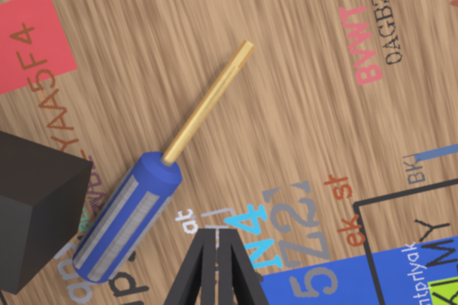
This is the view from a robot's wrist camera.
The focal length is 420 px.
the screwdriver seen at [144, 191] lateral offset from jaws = 2.9 cm to the left
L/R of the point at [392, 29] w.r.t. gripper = Right
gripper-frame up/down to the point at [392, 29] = 3.1 cm up
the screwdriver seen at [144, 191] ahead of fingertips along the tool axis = 5.5 cm
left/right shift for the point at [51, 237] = 6.7 cm to the left
